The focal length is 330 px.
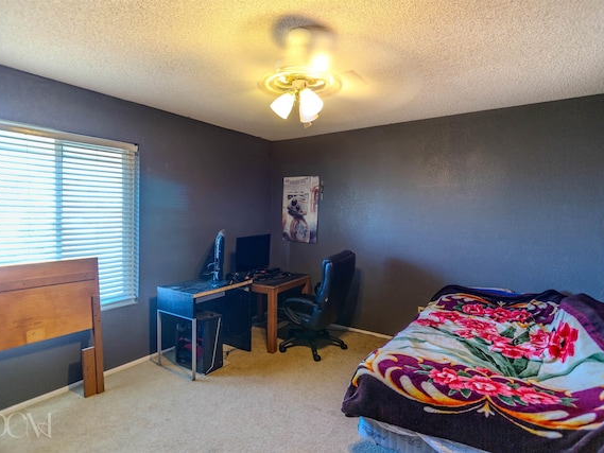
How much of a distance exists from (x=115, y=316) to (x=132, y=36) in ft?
7.21

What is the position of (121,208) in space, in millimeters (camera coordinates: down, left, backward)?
(-158, 1580, -2934)

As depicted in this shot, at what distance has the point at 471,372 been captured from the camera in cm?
169

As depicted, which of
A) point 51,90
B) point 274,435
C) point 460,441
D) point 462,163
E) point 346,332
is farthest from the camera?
point 346,332

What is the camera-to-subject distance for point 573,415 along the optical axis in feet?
4.30

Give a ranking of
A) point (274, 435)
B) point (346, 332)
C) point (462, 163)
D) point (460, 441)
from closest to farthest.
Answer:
point (460, 441) < point (274, 435) < point (462, 163) < point (346, 332)

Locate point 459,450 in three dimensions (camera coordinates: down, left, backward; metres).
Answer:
(0.98, -0.69, -1.44)

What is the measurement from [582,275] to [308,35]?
284cm

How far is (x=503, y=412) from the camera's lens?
139 centimetres

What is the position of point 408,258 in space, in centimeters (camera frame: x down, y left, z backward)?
(34, -113, -353)

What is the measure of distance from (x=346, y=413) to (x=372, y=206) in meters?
2.44

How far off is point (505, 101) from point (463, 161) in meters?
0.62

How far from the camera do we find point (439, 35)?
5.77ft

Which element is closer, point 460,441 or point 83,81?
point 460,441

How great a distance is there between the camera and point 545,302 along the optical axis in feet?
8.45

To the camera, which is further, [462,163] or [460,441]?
[462,163]

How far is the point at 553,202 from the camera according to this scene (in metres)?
2.80

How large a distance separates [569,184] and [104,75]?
12.2 feet

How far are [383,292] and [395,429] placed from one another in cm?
215

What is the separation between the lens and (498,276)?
3067 mm

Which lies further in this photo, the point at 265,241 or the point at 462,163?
the point at 265,241

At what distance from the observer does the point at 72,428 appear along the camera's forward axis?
2121mm

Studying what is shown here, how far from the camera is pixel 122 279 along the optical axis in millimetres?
2949
